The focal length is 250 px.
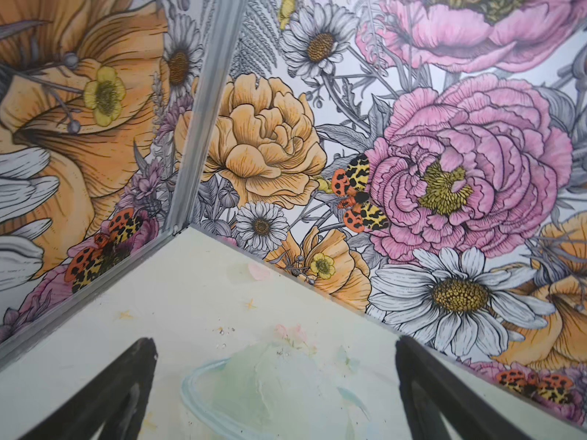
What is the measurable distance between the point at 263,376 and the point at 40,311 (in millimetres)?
321

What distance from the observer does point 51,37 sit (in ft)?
0.68

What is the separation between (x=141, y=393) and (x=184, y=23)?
44.7cm

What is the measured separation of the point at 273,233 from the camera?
0.59m

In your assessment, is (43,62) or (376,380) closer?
(43,62)

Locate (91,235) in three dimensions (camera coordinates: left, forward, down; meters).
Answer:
(0.306, 0.353, 0.022)

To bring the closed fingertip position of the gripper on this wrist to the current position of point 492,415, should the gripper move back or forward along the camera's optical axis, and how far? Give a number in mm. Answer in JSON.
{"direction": "back", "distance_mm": 31}

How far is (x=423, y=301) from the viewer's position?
58.0 cm

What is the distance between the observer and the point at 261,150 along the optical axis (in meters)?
0.53

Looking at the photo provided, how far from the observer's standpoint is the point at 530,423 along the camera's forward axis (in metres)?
0.53

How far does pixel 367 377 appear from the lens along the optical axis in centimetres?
44.0

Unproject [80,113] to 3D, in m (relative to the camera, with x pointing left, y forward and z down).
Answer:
(0.244, 0.262, -0.113)

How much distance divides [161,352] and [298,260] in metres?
0.34

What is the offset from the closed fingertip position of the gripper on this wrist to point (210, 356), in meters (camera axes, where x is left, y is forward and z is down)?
(0.111, 0.252, 0.132)

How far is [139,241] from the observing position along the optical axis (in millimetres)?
490

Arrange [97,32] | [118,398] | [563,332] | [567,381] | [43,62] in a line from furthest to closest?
1. [567,381]
2. [563,332]
3. [97,32]
4. [43,62]
5. [118,398]

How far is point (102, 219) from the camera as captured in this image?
0.36 meters

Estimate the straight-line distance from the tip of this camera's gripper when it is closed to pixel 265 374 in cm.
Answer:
31.4

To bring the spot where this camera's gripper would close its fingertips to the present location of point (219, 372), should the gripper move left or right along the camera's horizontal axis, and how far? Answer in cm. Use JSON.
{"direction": "left", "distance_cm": 9.4}

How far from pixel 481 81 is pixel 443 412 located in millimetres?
521

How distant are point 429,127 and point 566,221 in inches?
11.44

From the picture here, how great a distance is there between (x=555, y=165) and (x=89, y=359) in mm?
749

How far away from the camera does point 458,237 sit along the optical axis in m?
0.52

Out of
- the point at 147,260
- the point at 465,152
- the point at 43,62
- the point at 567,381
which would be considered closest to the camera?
the point at 43,62

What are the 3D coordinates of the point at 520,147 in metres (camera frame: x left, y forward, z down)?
(-0.391, 0.454, -0.118)

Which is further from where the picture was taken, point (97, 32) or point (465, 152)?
point (465, 152)

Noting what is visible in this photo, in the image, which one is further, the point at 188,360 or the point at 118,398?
the point at 188,360
